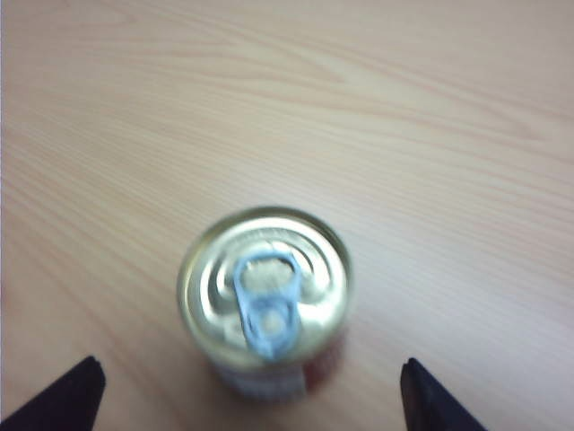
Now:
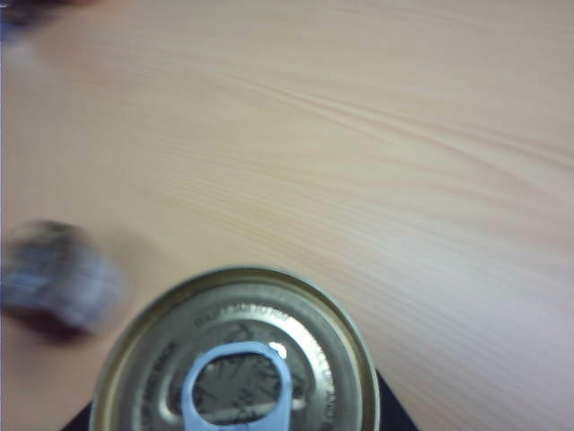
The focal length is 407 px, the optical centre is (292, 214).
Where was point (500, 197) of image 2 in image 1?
[313, 82]
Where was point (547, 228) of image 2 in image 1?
[343, 101]
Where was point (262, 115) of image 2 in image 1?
[112, 15]
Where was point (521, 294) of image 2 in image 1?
[319, 143]
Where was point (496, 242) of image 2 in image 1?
[307, 112]
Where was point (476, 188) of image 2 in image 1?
[297, 76]
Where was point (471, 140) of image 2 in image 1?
[297, 42]
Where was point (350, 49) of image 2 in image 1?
out of view
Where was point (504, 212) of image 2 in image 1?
[315, 92]
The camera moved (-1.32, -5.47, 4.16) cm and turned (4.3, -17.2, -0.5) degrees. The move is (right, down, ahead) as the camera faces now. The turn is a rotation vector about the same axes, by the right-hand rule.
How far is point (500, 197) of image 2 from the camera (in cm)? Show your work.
Same point in image 1: (313, 82)
Lens distortion: small
With the camera's turn undone = (313, 82) rotated by (-4.3, 17.2, 0.5) degrees = (441, 109)
Shift in y = 109 - 197 = -88 px
Pixels from centre = 109 - 214 = -105 px
Depth = (focal length * move down - pixels from centre * move ahead) / shift = (407 * (-5.47) - (-105) * 4.16) / (-88) = (-2226.29 - (-436.8)) / (-88) = -1789.49 / (-88) = 20.3 cm
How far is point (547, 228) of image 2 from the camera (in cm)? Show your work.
Same point in image 1: (343, 101)
Lens distortion: small
With the camera's turn undone = (343, 101) rotated by (-4.3, 17.2, 0.5) degrees = (475, 126)
Shift in y = 126 - 228 = -102 px
Pixels from centre = 126 - 214 = -88 px
Depth = (focal length * move down - pixels from centre * move ahead) / shift = (407 * (-5.47) - (-88) * 4.16) / (-102) = (-2226.29 - (-366.08)) / (-102) = -1860.21 / (-102) = 18.2 cm
